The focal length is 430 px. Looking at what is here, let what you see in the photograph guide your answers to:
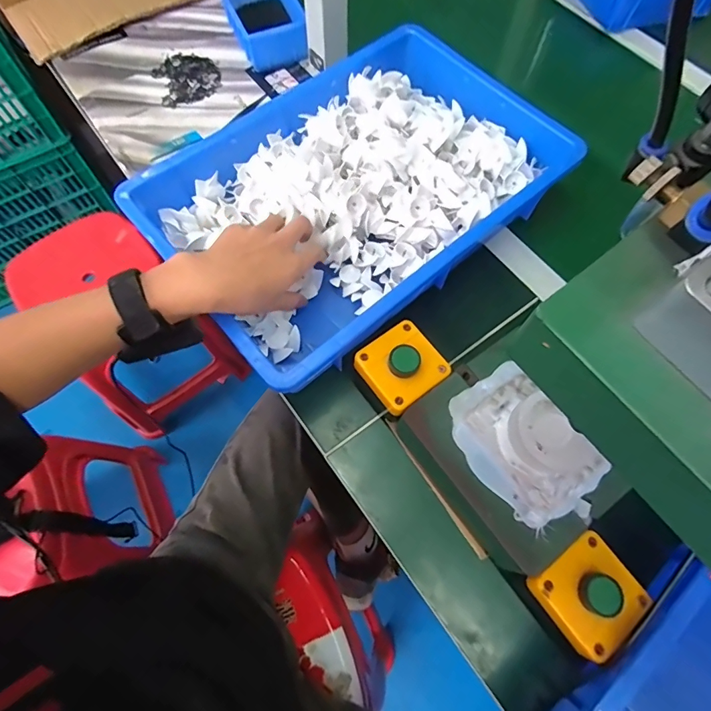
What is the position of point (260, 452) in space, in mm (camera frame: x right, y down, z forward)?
(-129, 132, 582)

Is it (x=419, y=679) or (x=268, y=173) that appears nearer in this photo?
(x=268, y=173)

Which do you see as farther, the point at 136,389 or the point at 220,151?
the point at 136,389

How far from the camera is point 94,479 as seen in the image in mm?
1071

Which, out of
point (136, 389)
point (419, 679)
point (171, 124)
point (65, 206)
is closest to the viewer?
point (171, 124)

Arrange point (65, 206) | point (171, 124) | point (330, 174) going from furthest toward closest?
1. point (65, 206)
2. point (171, 124)
3. point (330, 174)

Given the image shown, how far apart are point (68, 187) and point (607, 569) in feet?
4.581

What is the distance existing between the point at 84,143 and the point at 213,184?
0.839 m

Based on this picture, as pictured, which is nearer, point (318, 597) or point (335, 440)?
point (335, 440)

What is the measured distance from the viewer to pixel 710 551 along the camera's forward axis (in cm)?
16.7

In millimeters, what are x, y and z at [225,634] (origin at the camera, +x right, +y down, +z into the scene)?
(-128, 275, 423)

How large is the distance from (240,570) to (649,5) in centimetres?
98.4

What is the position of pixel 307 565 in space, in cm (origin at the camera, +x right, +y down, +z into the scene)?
(-7.5, 32.8, 67.0)

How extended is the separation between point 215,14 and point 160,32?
0.090 meters

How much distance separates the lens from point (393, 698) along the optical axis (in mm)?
974

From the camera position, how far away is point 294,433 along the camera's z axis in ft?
1.948

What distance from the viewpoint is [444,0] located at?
1.583m

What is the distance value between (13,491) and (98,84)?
593 millimetres

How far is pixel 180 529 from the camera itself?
548mm

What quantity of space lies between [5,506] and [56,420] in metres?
0.339

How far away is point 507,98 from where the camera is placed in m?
0.515

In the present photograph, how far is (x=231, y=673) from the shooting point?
1.344ft

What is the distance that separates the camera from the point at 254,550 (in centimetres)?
54.3
